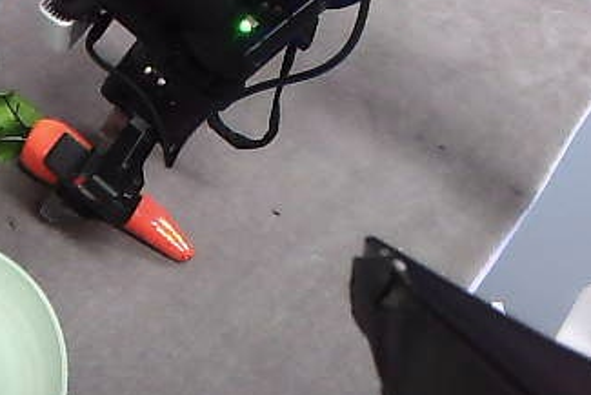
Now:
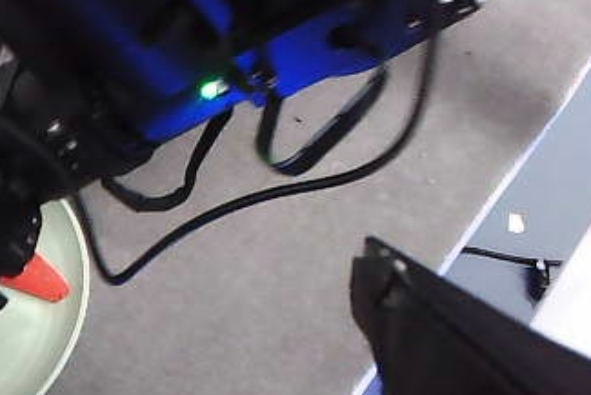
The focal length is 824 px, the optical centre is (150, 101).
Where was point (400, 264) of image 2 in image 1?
on the gripper
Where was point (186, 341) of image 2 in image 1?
out of view
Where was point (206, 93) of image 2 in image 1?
moved
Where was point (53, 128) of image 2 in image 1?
moved
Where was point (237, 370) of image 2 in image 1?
out of view
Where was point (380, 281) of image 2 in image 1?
on the gripper
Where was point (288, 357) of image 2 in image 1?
out of view
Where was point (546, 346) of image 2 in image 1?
on the gripper
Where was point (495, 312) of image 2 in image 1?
on the gripper
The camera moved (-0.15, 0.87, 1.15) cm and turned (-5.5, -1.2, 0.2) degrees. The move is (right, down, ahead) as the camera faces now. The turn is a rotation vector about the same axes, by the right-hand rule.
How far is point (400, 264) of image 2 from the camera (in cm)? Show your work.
Same point in image 1: it moves with the camera, so can't triangulate
Estimated depth ≈ 11.9 cm
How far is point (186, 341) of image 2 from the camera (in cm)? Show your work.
Same point in image 1: out of view, so can't triangulate
Estimated depth ≈ 46.0 cm
